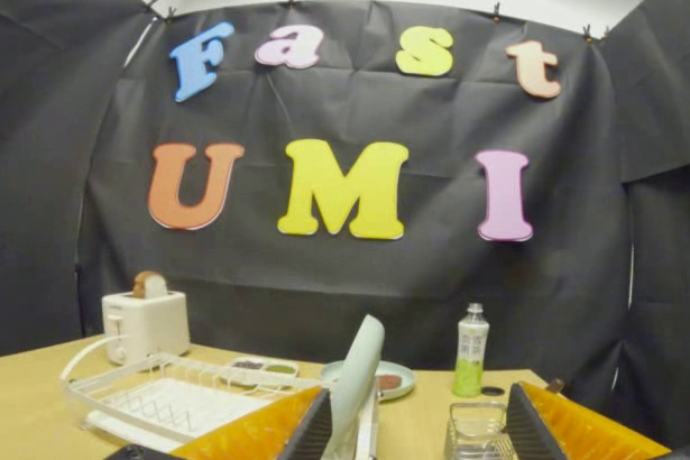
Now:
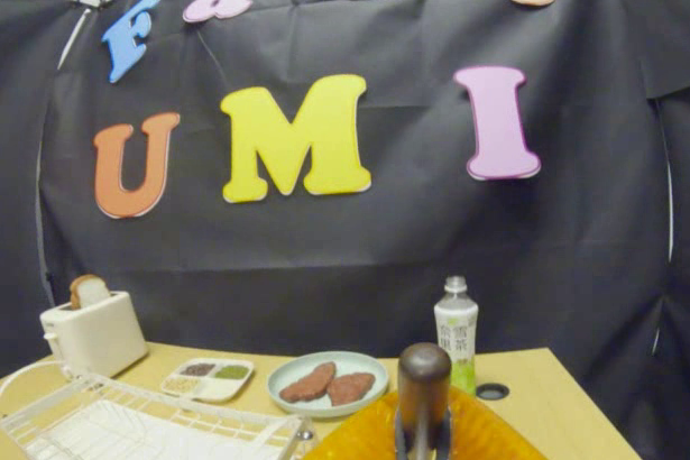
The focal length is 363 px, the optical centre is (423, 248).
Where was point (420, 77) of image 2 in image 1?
[449, 153]
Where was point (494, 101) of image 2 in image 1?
[503, 179]
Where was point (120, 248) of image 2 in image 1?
[168, 255]
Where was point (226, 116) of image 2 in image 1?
[289, 159]
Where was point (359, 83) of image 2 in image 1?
[403, 152]
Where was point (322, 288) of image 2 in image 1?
[352, 312]
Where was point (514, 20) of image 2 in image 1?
[526, 110]
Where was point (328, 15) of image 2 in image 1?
[382, 85]
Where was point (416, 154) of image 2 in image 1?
[440, 214]
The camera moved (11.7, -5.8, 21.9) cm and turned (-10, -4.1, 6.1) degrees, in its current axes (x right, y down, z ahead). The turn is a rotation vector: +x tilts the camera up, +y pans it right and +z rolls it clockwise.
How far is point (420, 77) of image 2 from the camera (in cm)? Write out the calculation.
Same point in image 1: (449, 153)
Lens distortion: too large to triangulate
Depth ≈ 76.8 cm
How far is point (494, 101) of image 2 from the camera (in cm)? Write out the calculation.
Same point in image 1: (503, 179)
Lens distortion: too large to triangulate
Depth ≈ 77.2 cm
